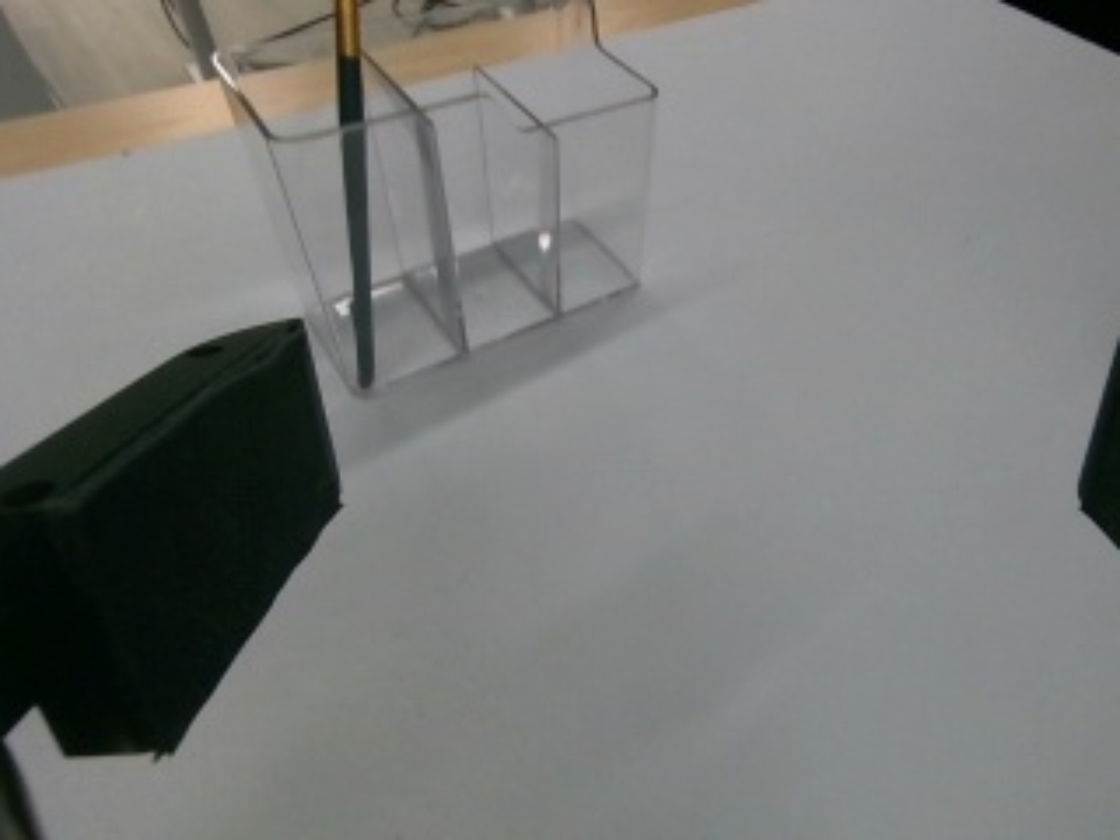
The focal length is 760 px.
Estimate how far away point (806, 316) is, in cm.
32.3
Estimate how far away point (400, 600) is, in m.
0.223
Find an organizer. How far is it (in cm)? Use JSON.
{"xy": [502, 148], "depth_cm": 23.6}
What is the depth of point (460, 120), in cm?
22.1
